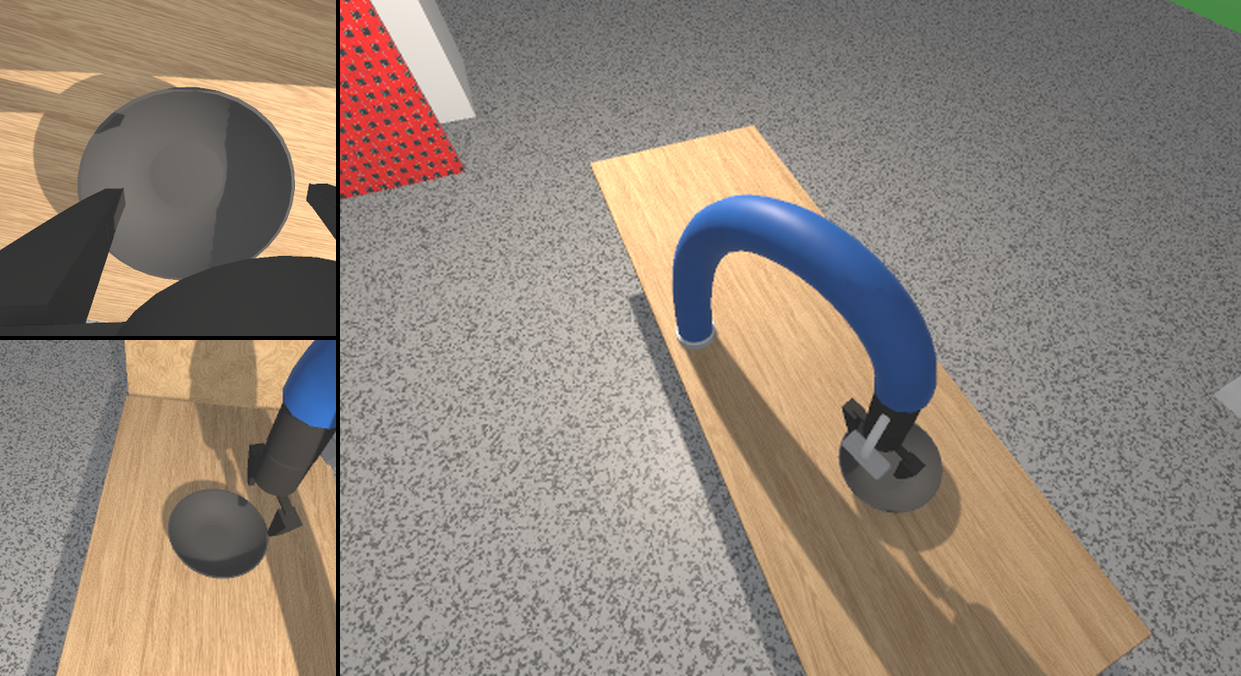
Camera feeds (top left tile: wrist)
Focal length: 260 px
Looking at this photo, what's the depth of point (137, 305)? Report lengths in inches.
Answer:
14.1 in
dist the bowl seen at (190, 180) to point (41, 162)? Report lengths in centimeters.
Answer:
15.7 cm
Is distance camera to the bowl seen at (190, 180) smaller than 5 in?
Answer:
no
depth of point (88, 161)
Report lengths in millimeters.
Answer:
228 mm
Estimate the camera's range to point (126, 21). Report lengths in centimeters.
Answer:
22.7 cm
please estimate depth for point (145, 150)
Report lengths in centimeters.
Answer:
26.5 cm
